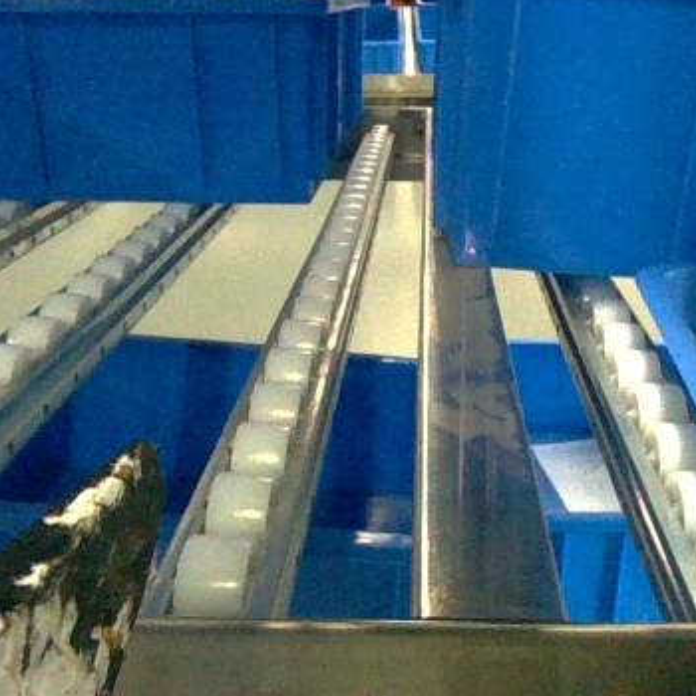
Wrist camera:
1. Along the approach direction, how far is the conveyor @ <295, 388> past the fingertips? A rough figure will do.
0.22 m
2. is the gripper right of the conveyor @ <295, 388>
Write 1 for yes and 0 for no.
1
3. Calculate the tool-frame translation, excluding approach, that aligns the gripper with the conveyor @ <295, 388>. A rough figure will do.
0.07 m to the left; 0.17 m down
